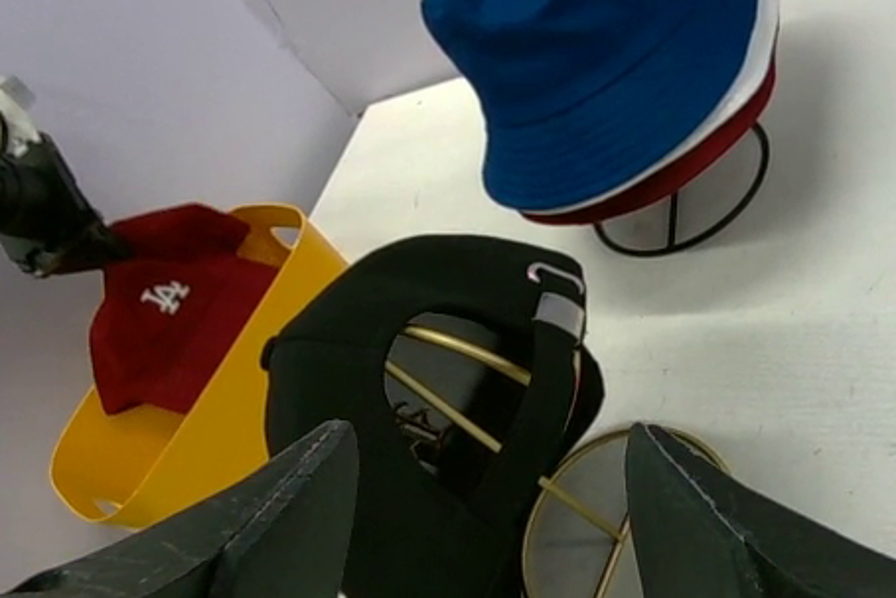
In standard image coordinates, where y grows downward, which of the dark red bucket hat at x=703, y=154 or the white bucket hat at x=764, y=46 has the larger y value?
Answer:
The dark red bucket hat.
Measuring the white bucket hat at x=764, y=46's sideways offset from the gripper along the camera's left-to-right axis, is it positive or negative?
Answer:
Positive.
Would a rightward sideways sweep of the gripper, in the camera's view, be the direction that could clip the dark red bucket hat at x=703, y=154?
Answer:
Yes.
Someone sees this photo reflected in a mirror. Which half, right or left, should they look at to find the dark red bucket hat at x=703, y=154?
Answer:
Left.
